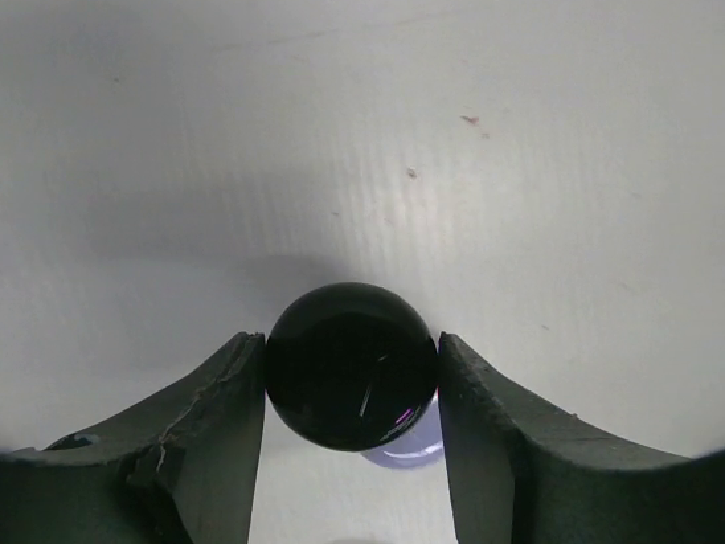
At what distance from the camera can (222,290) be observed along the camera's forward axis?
170mm

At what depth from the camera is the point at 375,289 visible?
5.44 inches

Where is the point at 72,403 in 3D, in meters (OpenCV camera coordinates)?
(-0.096, 0.043, 0.167)

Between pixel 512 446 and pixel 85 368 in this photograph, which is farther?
pixel 85 368

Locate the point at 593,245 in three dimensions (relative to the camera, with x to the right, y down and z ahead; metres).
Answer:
(0.086, -0.010, 0.195)

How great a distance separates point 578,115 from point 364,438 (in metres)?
0.133

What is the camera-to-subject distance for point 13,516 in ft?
0.144

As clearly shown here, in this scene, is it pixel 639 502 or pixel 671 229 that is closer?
pixel 639 502

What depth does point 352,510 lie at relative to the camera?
197 mm

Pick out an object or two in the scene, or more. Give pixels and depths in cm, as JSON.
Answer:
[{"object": "black charging case", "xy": [352, 367], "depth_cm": 13.2}]

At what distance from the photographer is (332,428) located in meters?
0.134

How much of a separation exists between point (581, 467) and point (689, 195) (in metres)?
0.184

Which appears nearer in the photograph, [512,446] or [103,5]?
[512,446]

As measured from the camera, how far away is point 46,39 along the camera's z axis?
0.476ft

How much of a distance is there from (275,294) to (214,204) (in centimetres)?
3.5

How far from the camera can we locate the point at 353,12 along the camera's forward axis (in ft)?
0.529

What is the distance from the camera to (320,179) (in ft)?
0.556

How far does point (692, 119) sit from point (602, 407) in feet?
0.378
